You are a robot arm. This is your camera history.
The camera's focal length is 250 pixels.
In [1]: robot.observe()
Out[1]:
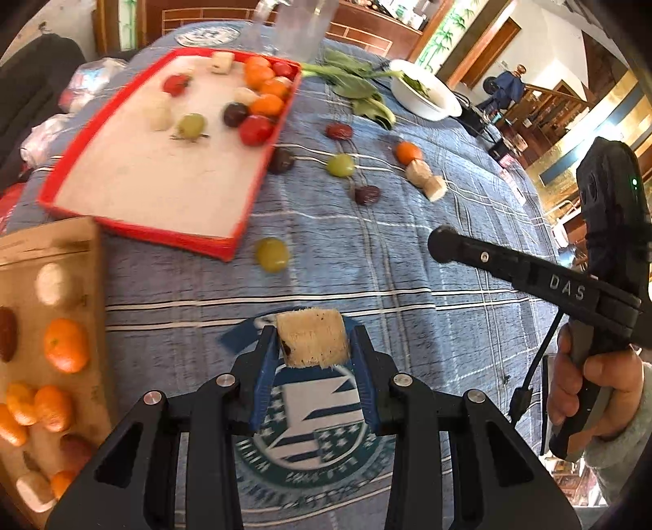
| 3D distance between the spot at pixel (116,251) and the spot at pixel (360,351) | 0.185 m |
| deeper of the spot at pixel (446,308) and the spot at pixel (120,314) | the spot at pixel (446,308) |
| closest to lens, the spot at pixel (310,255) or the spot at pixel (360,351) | the spot at pixel (360,351) |
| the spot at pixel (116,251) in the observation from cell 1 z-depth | 0.150 m |
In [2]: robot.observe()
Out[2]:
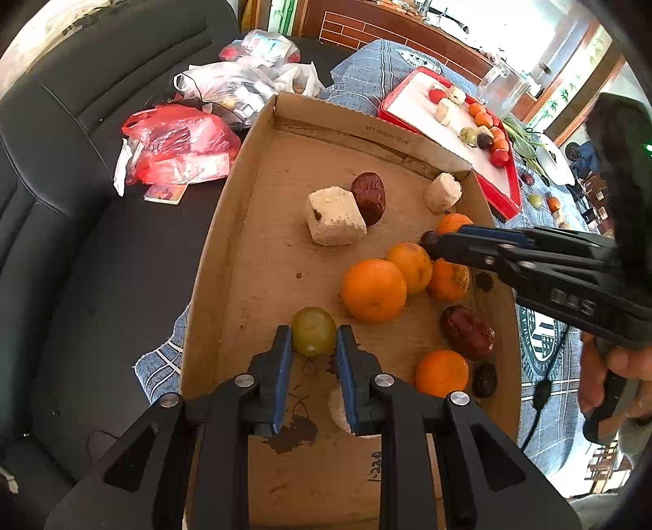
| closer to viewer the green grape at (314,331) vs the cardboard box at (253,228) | the green grape |
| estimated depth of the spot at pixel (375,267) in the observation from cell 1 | 0.209 m |
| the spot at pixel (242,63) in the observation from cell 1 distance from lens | 0.258 m |
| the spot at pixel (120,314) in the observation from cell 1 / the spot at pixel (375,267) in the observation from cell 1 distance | 0.205 m |
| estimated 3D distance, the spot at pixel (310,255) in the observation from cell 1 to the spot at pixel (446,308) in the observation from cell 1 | 0.144 m |
